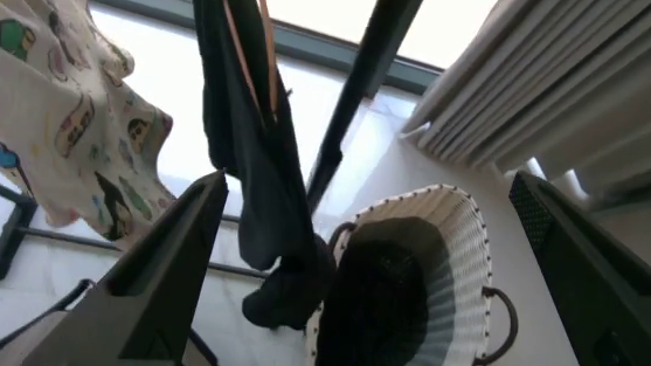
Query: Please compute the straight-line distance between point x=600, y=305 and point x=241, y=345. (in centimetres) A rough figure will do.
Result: ~111 cm
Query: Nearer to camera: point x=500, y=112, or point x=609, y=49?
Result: Point x=609, y=49
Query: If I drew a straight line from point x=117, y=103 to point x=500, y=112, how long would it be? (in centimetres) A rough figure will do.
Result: ~106 cm
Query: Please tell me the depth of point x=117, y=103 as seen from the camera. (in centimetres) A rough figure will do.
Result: ~50 cm
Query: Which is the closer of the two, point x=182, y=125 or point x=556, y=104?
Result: Point x=556, y=104
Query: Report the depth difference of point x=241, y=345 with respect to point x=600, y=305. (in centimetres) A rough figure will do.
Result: ~97 cm
